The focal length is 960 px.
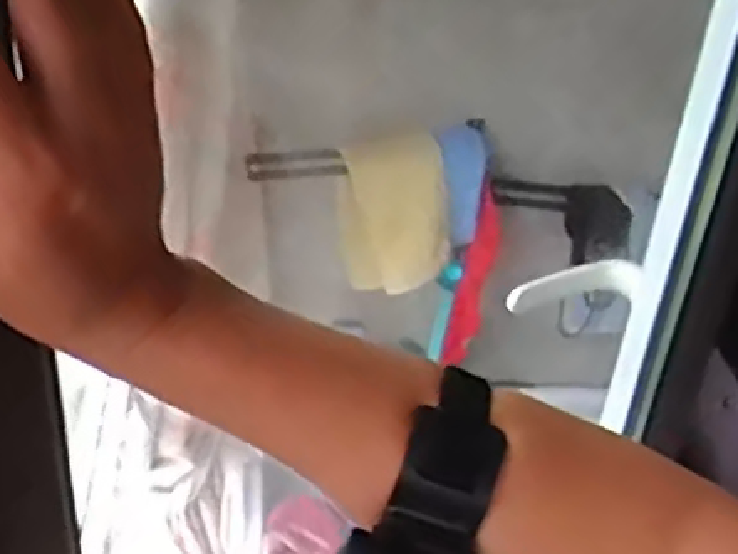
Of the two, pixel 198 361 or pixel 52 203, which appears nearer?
pixel 52 203

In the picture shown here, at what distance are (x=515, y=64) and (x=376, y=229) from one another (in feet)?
1.128

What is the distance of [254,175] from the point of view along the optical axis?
1.514 metres

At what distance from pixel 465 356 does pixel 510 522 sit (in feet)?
4.451

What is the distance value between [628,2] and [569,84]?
205mm

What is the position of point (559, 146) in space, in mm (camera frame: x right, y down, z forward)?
(315, -215, 1574)

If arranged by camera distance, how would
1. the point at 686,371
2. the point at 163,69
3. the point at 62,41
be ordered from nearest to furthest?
1. the point at 62,41
2. the point at 163,69
3. the point at 686,371

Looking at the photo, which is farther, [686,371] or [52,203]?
[686,371]

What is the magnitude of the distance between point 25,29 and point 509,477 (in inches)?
9.00

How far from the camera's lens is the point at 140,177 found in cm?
33.8

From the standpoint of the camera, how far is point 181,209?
3.888 ft

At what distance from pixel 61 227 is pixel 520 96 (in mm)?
1331

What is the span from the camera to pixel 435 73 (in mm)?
1640

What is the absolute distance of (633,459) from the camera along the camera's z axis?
1.242 ft

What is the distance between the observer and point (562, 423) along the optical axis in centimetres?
38.4

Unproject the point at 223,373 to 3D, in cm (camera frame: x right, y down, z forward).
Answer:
(-5.3, 3.5, 35.0)

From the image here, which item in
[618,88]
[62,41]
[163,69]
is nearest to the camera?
[62,41]

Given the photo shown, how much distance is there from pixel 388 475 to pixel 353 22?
1.428 meters

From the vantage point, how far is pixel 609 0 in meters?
1.325

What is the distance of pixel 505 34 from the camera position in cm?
150.3

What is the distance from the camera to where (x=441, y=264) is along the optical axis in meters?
1.585

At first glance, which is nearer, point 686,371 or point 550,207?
point 550,207

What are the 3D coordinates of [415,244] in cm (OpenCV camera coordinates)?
(7.5, -5.3, 155.9)
